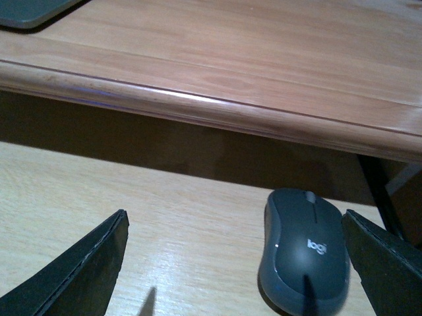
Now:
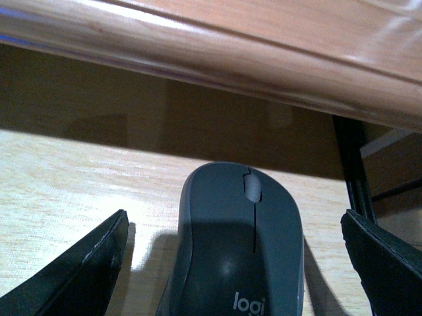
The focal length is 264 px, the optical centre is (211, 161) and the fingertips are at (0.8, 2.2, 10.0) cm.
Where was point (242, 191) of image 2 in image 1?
[305, 198]
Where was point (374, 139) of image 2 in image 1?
[393, 177]
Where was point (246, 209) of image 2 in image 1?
[309, 206]
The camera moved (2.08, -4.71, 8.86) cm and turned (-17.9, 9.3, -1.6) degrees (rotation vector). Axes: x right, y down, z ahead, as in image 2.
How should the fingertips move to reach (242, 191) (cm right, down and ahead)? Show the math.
Same point in image 1: (305, 198)
Lens distortion: small
With the camera's turn undone = (305, 198) rotated by (17.9, -9.3, 1.6) degrees = (259, 117)
Parallax in y = 117 - 191 = -74 px
Pixels from centre = 117 - 161 = -44 px
Depth = (focal length * move down - pixels from centre * move ahead) / parallax = (264 * (-4.71) - (-44) * 8.86) / (-74) = (-1243.44 - (-389.84)) / (-74) = -853.6 / (-74) = 11.5 cm
Right of the camera = (x - centre x) * depth / focal length = (242 - 211) * 11.5 / 264 = 1.4 cm
Down from the camera = (y - centre y) * depth / focal length = (191 - 161) * 11.5 / 264 = 1.3 cm
From the fingertips = (right, down, depth) - fingertips = (1.4, 1.3, 11.5) - (0.8, 2.2, 10.0) = (0.6, -0.9, 1.5) cm
Between the fingers? no
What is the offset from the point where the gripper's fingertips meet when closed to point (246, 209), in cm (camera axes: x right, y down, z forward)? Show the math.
Same point in image 1: (309, 206)
Lens distortion: small
With the camera's turn undone = (309, 206) rotated by (17.9, -9.3, 1.6) degrees = (262, 125)
Parallax in y = 125 - 209 = -84 px
Pixels from centre = 125 - 161 = -36 px
Depth = (focal length * move down - pixels from centre * move ahead) / parallax = (264 * (-4.71) - (-36) * 8.86) / (-84) = (-1243.44 - (-318.96)) / (-84) = -924.48 / (-84) = 11.0 cm
Right of the camera = (x - centre x) * depth / focal length = (246 - 211) * 11.0 / 264 = 1.5 cm
Down from the camera = (y - centre y) * depth / focal length = (209 - 161) * 11.0 / 264 = 2.0 cm
From the fingertips = (right, down, depth) - fingertips = (1.5, 2.0, 11.0) - (0.8, 2.2, 10.0) = (0.7, -0.2, 1.0) cm
Between the fingers? maybe
